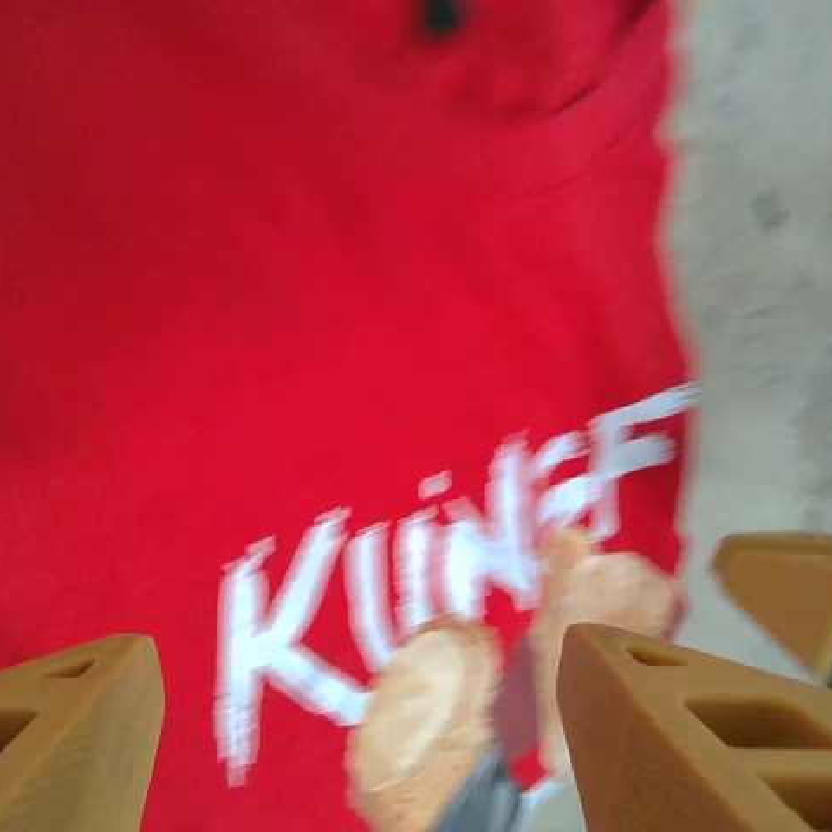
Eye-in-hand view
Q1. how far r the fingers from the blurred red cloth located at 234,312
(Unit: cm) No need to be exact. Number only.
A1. 9

